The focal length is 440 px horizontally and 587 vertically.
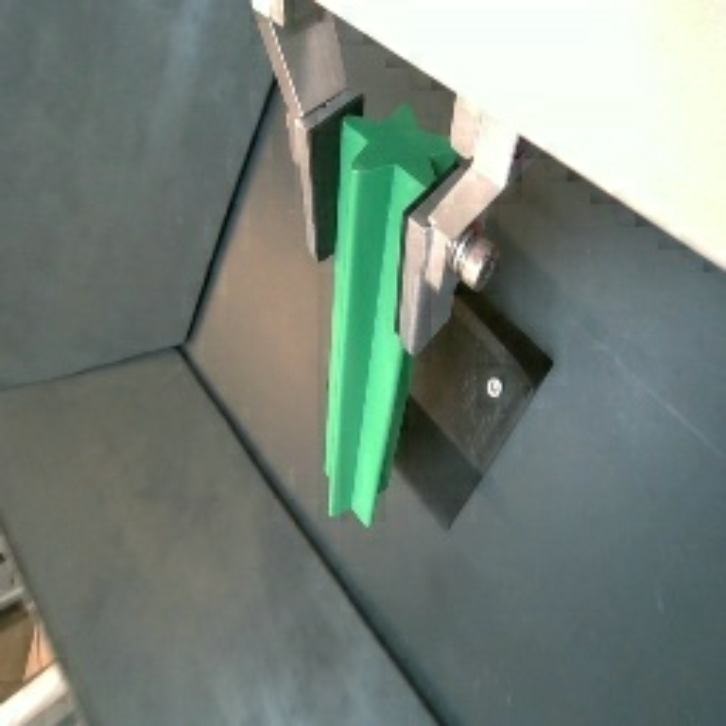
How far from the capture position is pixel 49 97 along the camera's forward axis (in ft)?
1.200

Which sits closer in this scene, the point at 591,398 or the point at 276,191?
the point at 591,398

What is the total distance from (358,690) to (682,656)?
228 mm

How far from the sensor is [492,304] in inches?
12.06

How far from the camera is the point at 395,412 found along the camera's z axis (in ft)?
0.577

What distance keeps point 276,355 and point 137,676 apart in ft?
0.771

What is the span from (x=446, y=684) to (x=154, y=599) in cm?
25.7

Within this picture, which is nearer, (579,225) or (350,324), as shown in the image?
(350,324)

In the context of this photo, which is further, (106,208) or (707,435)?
(106,208)

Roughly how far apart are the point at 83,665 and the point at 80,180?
0.317m

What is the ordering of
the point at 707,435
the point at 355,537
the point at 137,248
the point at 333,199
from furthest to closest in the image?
the point at 137,248
the point at 355,537
the point at 707,435
the point at 333,199

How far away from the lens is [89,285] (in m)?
0.433

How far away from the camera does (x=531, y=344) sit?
29.2 centimetres

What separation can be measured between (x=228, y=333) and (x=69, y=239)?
159mm

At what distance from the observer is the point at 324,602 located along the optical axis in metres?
0.386

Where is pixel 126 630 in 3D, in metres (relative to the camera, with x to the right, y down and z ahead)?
(-0.199, 0.175, 0.381)

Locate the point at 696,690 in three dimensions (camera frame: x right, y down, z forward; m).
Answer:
(0.208, 0.150, 0.268)

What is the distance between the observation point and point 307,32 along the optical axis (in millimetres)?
119

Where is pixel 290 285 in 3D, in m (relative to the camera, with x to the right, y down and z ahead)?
(-0.058, -0.052, 0.398)

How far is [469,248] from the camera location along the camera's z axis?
3.81 inches

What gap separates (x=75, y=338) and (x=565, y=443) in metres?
0.463

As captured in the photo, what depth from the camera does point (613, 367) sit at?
0.900ft

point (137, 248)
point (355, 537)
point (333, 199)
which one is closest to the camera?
point (333, 199)
